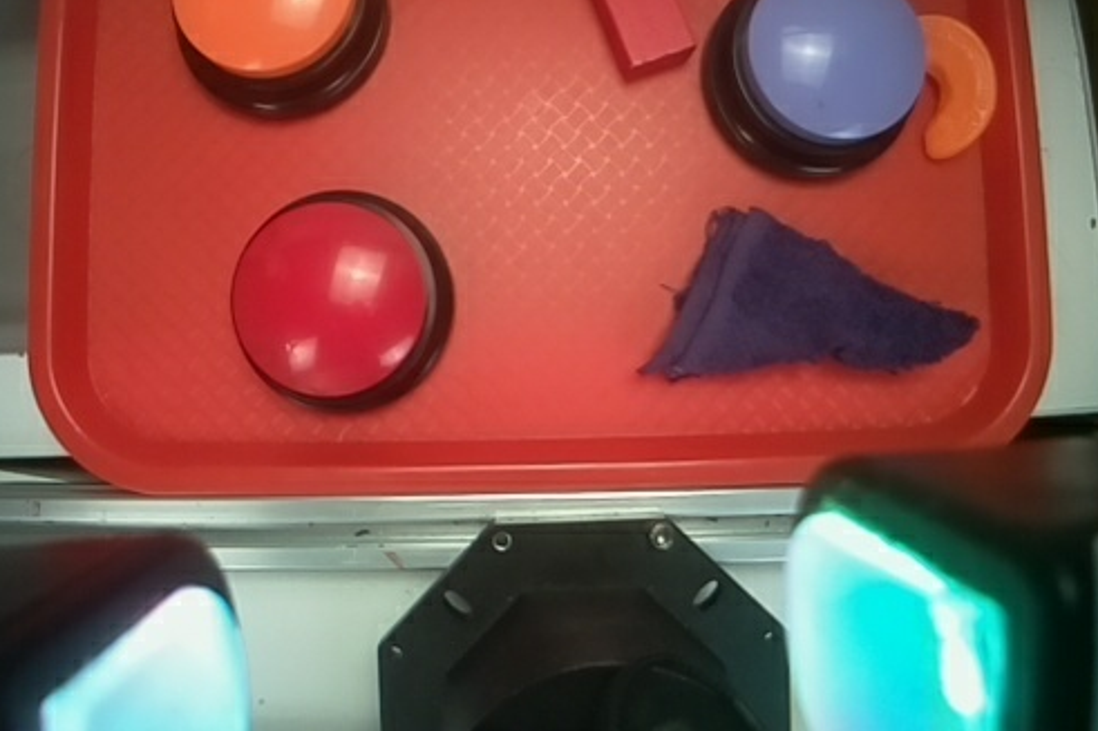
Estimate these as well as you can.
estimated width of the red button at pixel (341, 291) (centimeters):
7.7
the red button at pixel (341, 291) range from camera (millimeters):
259
